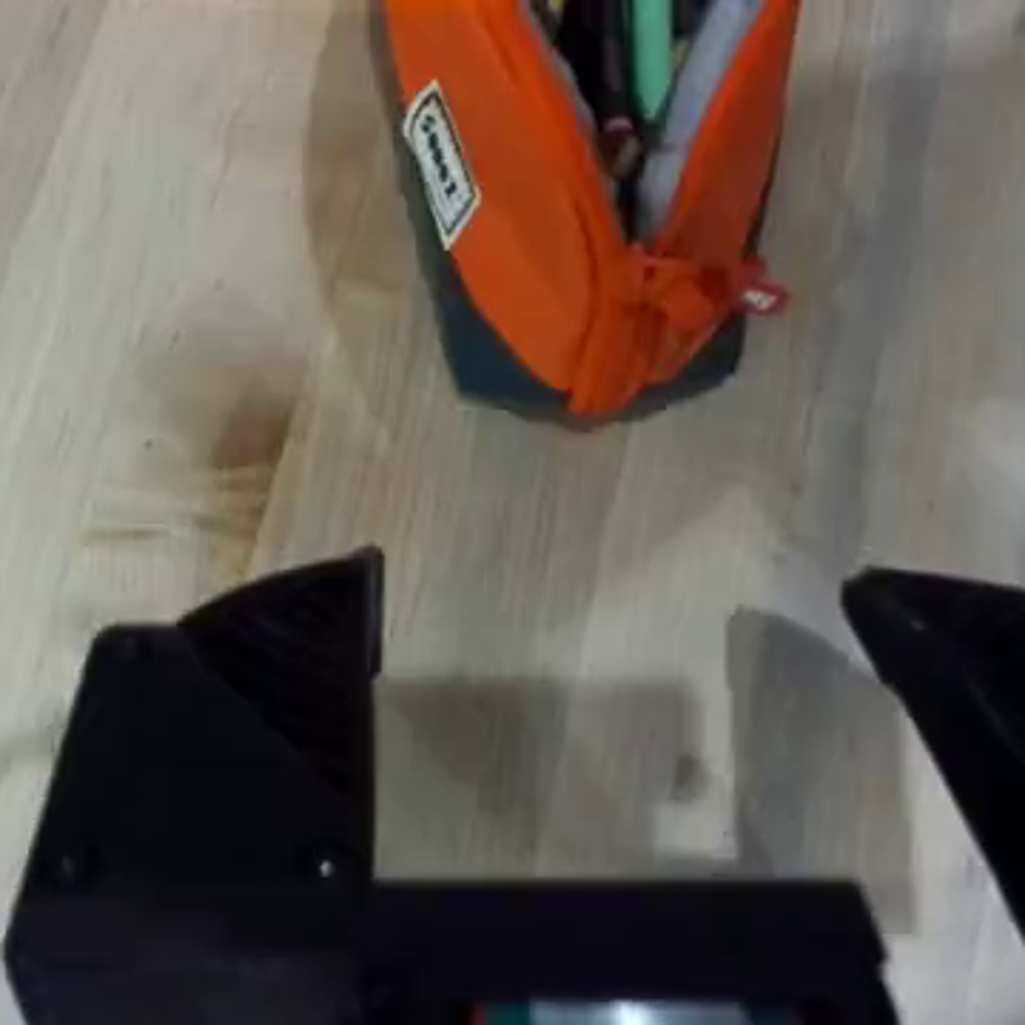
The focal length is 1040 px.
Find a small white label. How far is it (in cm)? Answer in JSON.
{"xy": [434, 140], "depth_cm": 25.6}
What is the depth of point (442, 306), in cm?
29.4
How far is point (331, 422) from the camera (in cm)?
29.0
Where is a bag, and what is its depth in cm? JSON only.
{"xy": [593, 266], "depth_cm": 22.3}
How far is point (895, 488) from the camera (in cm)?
28.6
